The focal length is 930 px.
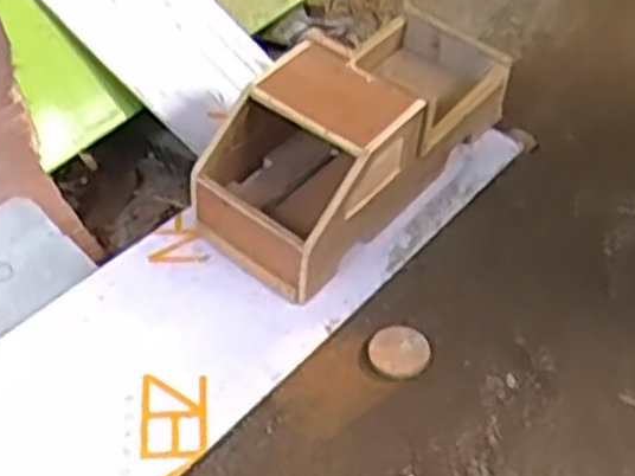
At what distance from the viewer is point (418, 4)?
4.602 feet

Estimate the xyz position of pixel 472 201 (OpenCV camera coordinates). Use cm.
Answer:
(18.6, -4.3, 112.1)

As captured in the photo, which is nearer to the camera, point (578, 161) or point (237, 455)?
point (237, 455)

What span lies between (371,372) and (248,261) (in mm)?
179

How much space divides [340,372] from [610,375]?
10.73 inches

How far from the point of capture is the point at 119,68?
1.096 m

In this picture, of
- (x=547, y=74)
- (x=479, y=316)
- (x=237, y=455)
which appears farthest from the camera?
(x=547, y=74)

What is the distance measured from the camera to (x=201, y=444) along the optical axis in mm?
884

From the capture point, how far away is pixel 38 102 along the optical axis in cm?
106.1

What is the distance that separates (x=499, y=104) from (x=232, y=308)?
43.8cm

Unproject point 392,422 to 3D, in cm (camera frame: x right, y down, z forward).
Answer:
(7.3, 18.0, 90.6)

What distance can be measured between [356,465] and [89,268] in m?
0.357

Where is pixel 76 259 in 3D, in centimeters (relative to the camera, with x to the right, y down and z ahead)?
(-25.8, 2.4, 100.0)

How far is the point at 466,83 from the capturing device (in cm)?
112.3

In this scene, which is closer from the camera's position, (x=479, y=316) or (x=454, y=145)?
(x=479, y=316)

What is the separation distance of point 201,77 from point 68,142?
0.182m

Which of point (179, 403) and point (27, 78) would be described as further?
point (27, 78)

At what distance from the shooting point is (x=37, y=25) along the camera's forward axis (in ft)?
3.475

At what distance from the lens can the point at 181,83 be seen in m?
1.127

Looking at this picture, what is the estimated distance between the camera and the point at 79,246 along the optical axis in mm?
1025

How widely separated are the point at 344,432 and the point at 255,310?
0.170 m

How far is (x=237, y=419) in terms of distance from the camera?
0.906m

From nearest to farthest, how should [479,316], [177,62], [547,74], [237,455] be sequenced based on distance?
[237,455] < [479,316] < [177,62] < [547,74]
